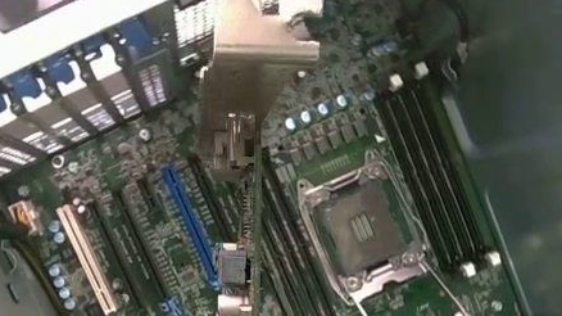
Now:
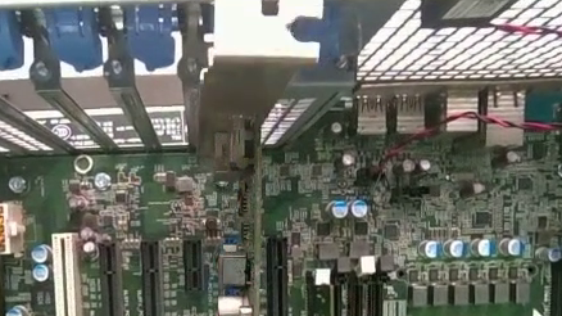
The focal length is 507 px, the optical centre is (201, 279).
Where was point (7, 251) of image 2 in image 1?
[34, 229]
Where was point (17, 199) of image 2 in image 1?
[26, 199]
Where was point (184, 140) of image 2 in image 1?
[112, 121]
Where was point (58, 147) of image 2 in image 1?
[40, 155]
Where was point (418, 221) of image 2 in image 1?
[277, 110]
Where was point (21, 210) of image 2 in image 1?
[32, 203]
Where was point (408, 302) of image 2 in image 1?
[292, 163]
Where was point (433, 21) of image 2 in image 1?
[181, 7]
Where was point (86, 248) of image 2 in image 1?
[80, 210]
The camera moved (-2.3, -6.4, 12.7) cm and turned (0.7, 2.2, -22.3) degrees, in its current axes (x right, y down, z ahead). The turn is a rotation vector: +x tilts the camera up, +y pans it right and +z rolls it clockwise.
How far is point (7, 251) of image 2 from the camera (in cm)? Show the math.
Match in image 1: (34, 229)
Lens distortion: small
Corrected for the turn = (34, 229) rotated by (-0.7, -2.2, 22.3) degrees = (44, 171)
Disparity in y = 171 − 251 = -80 px
Pixels from centre = 171 − 279 = -108 px
Depth = (focal length × move down − pixels from centre × move ahead) / disparity = (507 × (-6.4) − (-108) × 12.7) / (-80) = (-3244.8 − (-1371.6)) / (-80) = -1873.2 / (-80) = 23.4 cm
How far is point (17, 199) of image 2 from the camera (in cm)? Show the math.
Match in image 1: (26, 199)
Lens distortion: small
Corrected for the turn = (26, 199) rotated by (-0.7, -2.2, 22.3) degrees = (48, 139)
Disparity in y = 139 − 199 = -60 px
Pixels from centre = 139 − 279 = -140 px
Depth = (focal length × move down − pixels from centre × move ahead) / disparity = (507 × (-6.4) − (-140) × 12.7) / (-60) = (-3244.8 − (-1778)) / (-60) = -1466.8 / (-60) = 24.4 cm
